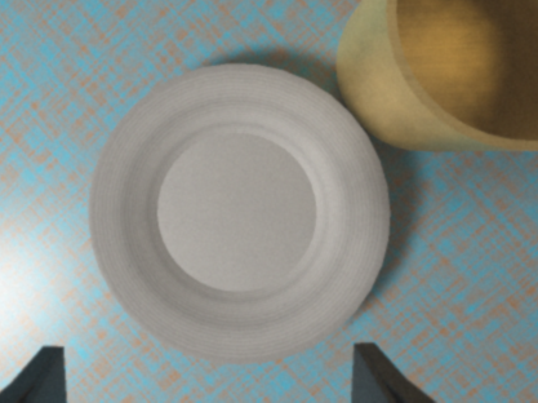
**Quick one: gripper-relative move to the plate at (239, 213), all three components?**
It's 1.5 cm right, 1.9 cm up and 10.7 cm forward.

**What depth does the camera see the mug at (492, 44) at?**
Roughly 21.8 cm from the viewpoint.

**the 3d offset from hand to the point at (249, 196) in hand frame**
2.0 cm right, 2.8 cm up and 10.7 cm forward, gripper frame.

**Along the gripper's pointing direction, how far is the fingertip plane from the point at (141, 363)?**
About 10.6 cm, forward only.

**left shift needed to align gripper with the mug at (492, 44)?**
no

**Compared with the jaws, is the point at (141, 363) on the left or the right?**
Left.

